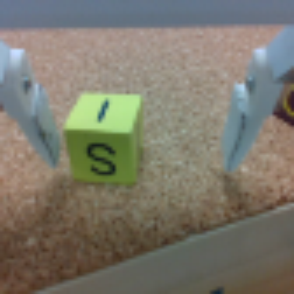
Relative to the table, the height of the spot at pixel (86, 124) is 4cm.
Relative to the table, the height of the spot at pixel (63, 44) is 0cm.
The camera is 14cm above the table.
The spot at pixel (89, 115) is 4cm above the table.
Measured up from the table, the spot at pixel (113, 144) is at 3cm.
